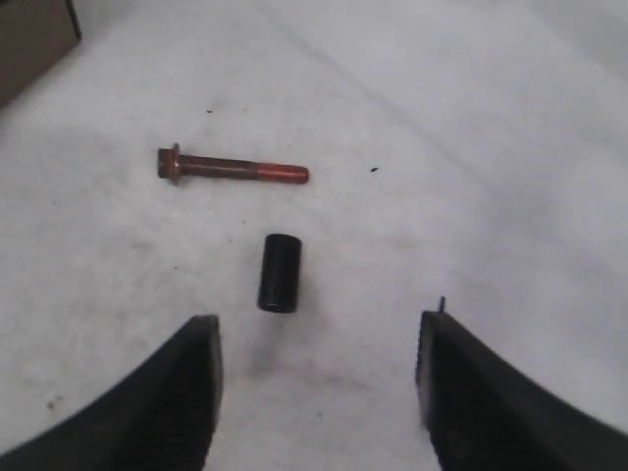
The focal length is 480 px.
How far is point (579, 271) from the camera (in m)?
0.267
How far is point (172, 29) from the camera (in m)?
0.265
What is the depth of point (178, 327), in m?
0.213
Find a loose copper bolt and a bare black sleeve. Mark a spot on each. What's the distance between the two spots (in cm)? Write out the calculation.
Loose copper bolt: pixel (232, 167), depth ≈ 23.4 cm
Bare black sleeve: pixel (279, 272), depth ≈ 21.6 cm
Offset in the image plane ≈ 5.5 cm
Depth offset = 23.4 − 21.6 = 1.8 cm
Distance = √(offset in the image plane² + depth offset²) = √(5.5² + 1.8²) = 5.8 cm
